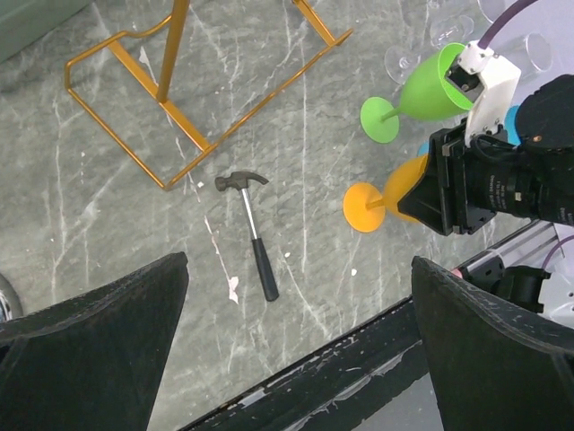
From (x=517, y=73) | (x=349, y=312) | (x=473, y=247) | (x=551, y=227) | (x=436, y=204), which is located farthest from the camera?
(x=551, y=227)

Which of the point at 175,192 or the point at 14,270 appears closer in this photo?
the point at 14,270

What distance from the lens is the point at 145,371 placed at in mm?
118

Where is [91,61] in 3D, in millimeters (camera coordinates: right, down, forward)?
(-218, -172, 446)

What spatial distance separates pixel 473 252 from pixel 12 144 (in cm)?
66.8

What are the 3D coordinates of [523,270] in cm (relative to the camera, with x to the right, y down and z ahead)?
(33.9, 7.9, 52.9)

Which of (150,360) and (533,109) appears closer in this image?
(150,360)

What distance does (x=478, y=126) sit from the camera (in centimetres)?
31.8

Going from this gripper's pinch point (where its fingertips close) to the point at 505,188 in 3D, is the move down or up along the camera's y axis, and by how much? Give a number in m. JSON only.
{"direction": "up", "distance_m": 0.041}

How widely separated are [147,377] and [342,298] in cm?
44.3

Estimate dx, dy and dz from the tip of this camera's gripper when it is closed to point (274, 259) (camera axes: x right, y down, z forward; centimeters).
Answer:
(-1.9, 3.8, 35.8)

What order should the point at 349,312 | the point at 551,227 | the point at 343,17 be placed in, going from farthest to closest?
the point at 551,227
the point at 343,17
the point at 349,312

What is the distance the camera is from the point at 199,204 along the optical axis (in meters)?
0.476

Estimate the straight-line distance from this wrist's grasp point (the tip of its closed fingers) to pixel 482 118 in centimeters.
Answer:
24.9

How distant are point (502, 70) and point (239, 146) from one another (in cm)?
31.4

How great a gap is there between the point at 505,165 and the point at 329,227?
0.276 metres

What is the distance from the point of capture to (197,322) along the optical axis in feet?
1.509

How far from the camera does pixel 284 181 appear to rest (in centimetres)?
52.5

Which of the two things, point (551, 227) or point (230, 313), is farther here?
point (551, 227)

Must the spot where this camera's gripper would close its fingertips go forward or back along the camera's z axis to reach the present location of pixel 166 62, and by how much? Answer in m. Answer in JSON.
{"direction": "forward", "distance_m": 0.197}

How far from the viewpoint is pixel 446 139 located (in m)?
0.327

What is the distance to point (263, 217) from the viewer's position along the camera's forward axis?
50.7 centimetres

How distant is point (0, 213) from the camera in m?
0.398

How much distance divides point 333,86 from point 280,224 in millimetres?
226

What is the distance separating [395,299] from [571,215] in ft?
1.104

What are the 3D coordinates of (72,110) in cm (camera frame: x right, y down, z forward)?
(-23.1, -11.3, 43.3)

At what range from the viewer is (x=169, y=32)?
0.997 ft
